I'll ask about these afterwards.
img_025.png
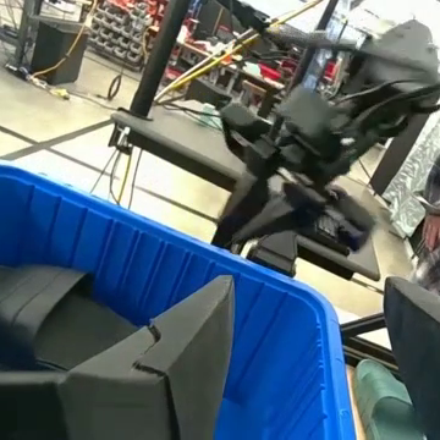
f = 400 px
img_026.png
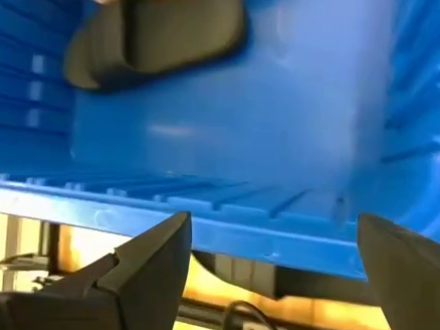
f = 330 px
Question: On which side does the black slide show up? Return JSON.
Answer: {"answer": "left"}

